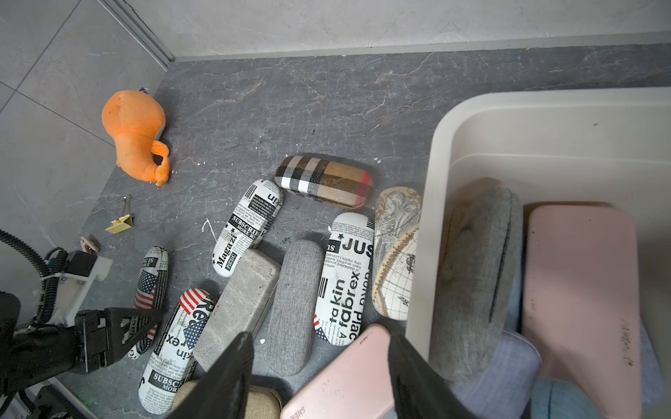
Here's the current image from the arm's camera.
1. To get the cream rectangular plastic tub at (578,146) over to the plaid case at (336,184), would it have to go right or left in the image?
Left
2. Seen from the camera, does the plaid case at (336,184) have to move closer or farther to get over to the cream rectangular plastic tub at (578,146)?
Closer
